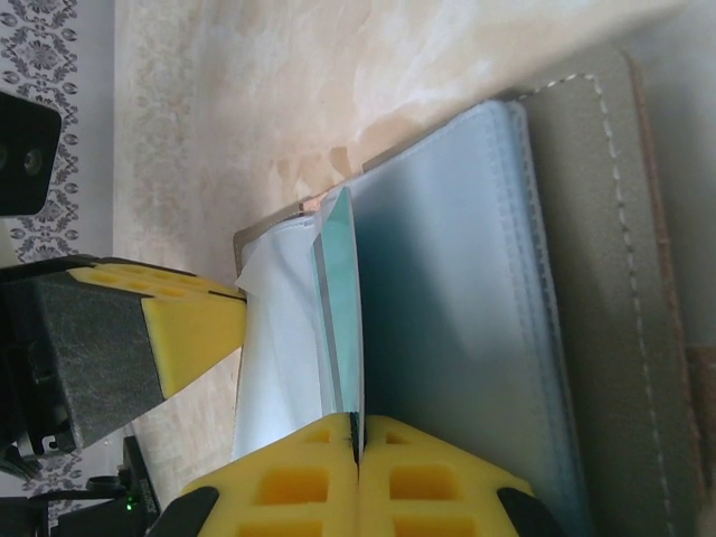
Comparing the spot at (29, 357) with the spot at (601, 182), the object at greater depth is the spot at (29, 357).
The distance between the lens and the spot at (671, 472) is 0.061 m.
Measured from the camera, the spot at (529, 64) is 0.077 m away.
